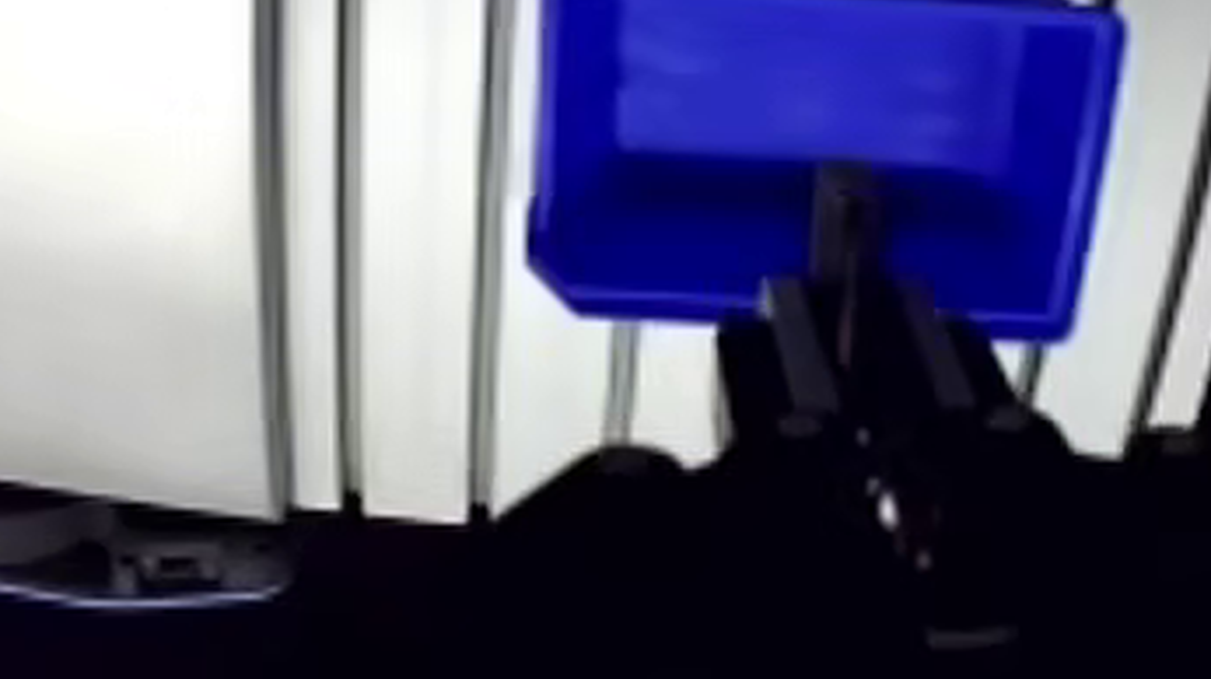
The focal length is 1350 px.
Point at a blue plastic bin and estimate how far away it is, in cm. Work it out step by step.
Pixel: (747, 64)
Opposite edges: (541, 121), (1103, 153)
Span in pixels = √((1103 − 541)² + (153 − 121)²) = 563 px
Real span ≈ 17.0 cm
Distance from the camera = focal length × real span ÷ span in pixels = 1350 × 17.0 ÷ 563 = 40.8 cm
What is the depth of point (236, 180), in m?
0.448
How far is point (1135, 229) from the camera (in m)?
0.456
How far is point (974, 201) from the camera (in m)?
0.448
